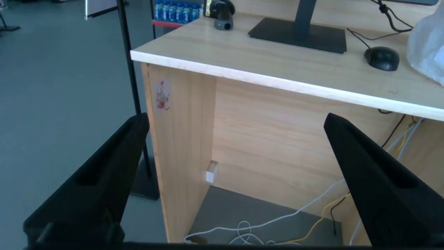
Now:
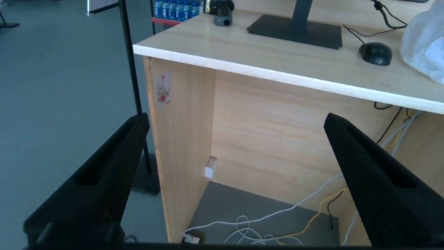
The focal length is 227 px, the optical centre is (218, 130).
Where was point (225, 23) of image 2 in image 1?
[226, 27]
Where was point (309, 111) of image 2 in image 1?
[311, 115]
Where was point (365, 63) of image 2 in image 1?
[371, 68]
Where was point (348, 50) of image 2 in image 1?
[353, 54]
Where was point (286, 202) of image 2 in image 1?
[289, 207]
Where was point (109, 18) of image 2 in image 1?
[109, 21]
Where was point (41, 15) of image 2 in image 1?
[42, 18]
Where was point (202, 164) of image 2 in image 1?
[203, 169]
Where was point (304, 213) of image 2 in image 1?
[307, 218]
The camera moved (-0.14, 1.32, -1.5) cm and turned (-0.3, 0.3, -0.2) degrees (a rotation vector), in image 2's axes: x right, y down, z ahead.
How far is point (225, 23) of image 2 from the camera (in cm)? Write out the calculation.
Match in image 1: (226, 27)
Lens distortion: small
Without the rotation = (226, 27) rotated by (0.3, -0.3, 0.2) degrees = (225, 26)
Shift in y = 26 - 23 = 3 px, too small to triangulate
Depth ≈ 54.6 cm
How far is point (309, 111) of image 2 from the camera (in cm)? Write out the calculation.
Match in image 1: (311, 115)
Lens distortion: small
Without the rotation = (311, 115) rotated by (0.3, -0.3, 0.2) degrees = (310, 114)
Shift in y = 114 - 111 = 3 px, too small to triangulate
Depth ≈ 85.6 cm
